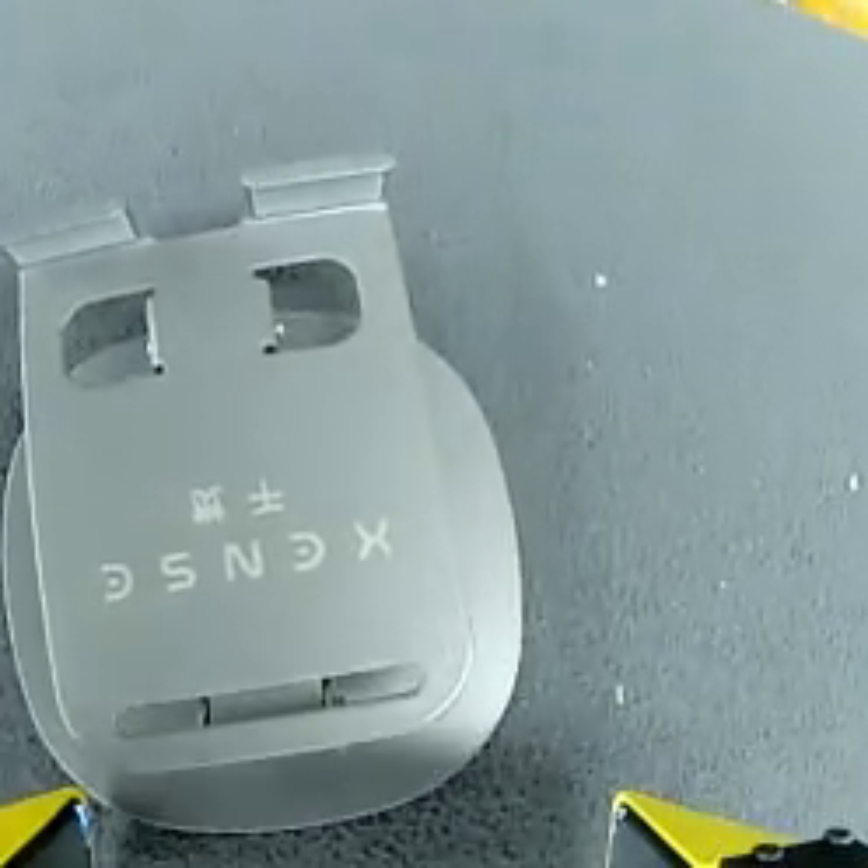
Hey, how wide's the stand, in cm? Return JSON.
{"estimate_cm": 8.2}
